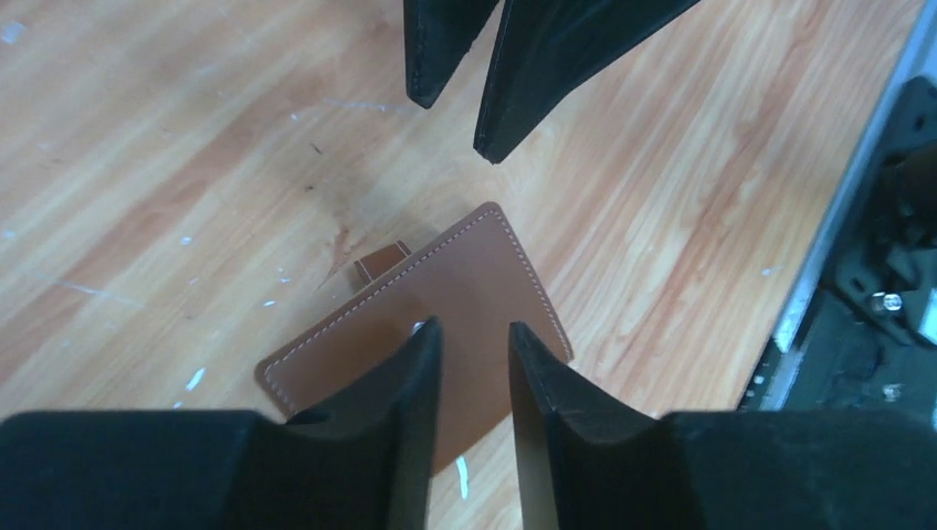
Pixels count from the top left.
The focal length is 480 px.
fingertip-to-brown card holder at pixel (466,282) distance:
1.2 inches
